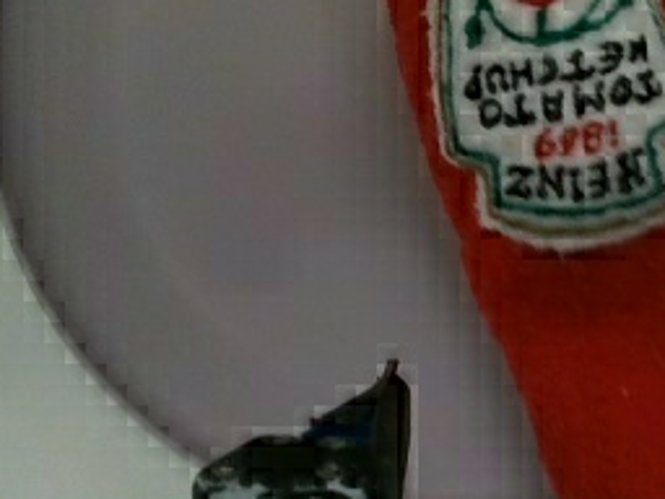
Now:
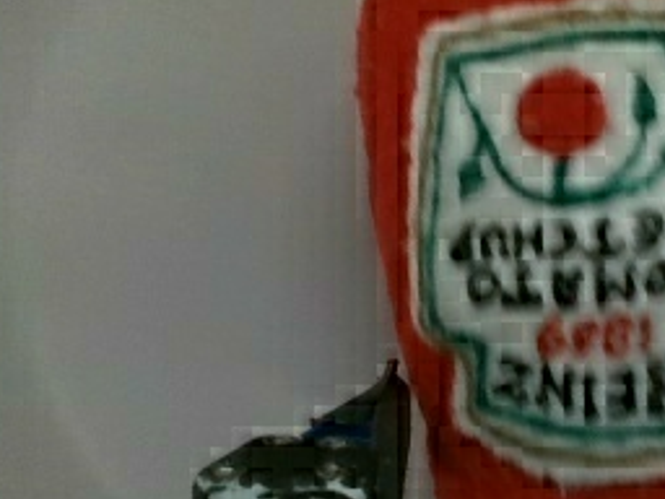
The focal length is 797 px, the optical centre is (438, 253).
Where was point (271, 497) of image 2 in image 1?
on the gripper
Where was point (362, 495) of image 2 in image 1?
on the gripper
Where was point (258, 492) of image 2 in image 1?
on the gripper
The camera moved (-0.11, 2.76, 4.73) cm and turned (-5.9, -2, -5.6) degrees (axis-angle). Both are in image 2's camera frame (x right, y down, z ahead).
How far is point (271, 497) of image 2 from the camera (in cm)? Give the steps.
In image 1: it moves with the camera, so can't triangulate
Estimated depth ≈ 10.7 cm
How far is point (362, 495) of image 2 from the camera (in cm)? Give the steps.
In image 1: it moves with the camera, so can't triangulate
Estimated depth ≈ 10.8 cm
